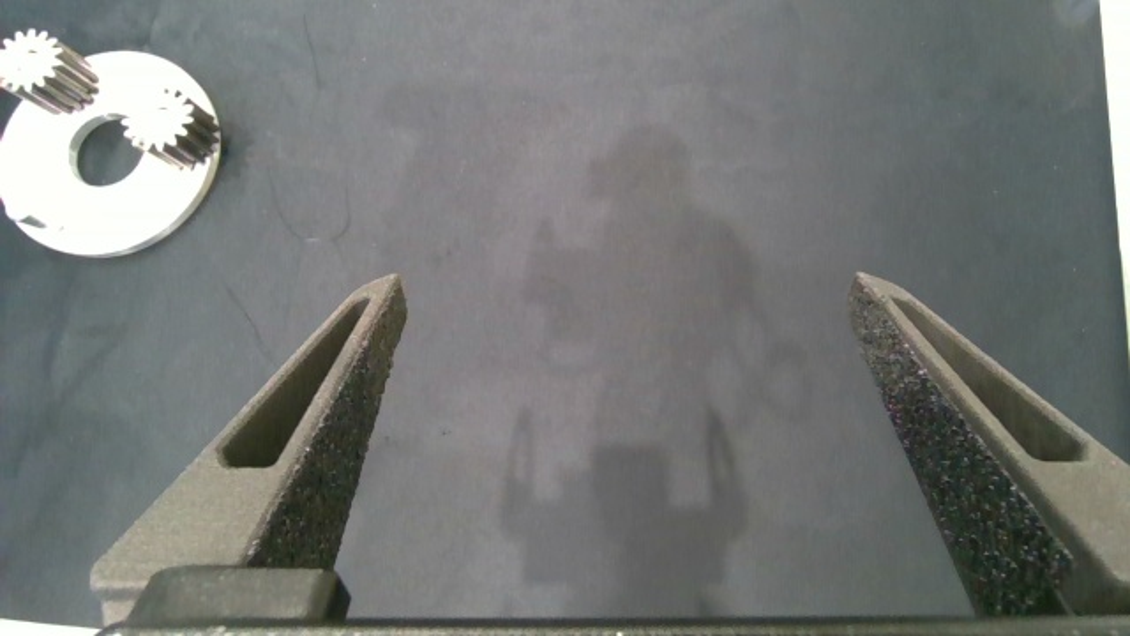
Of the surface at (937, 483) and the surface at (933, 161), the surface at (933, 161) is lower.
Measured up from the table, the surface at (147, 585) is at 26.9 cm.
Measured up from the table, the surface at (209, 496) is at 26.2 cm.
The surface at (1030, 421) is 24.5 cm above the table.
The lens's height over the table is 33.6 cm.
